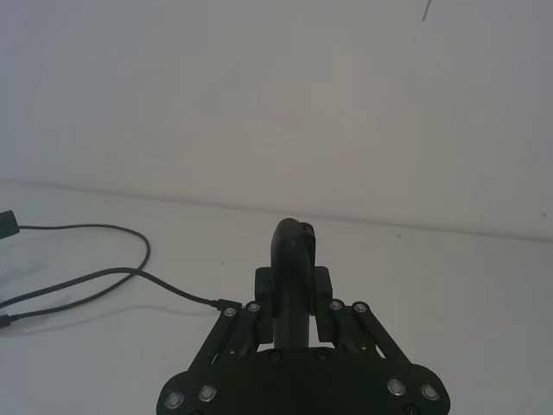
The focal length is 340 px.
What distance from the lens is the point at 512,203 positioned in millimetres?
463

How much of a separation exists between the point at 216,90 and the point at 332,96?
16.3cm

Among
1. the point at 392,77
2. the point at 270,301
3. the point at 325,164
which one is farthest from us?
the point at 325,164

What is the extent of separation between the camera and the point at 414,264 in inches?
15.00

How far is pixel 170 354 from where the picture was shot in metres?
0.301

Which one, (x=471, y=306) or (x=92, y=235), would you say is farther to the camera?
(x=92, y=235)

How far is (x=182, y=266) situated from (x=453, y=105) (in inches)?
15.01

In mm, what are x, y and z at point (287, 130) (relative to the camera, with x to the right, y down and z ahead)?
(19, -111, 488)

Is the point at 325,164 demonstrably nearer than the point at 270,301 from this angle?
No

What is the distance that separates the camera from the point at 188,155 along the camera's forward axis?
1.812 ft

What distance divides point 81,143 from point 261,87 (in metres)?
0.345

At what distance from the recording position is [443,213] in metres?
0.489

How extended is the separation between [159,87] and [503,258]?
50.4 centimetres

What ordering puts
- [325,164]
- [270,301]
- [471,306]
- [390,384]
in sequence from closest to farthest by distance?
[390,384] < [270,301] < [471,306] < [325,164]

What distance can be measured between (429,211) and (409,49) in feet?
0.734

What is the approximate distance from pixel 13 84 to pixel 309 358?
67.8cm

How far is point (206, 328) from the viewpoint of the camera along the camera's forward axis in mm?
322

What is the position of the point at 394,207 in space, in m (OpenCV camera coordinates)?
(0.178, 0.000, 0.503)

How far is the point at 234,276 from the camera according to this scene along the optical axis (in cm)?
37.7

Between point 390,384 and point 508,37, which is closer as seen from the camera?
point 390,384

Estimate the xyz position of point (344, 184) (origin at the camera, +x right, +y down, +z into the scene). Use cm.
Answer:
(10.5, -3.5, 51.0)

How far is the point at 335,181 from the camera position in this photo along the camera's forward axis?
51.3 cm

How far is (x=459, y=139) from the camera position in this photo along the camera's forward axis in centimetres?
43.9
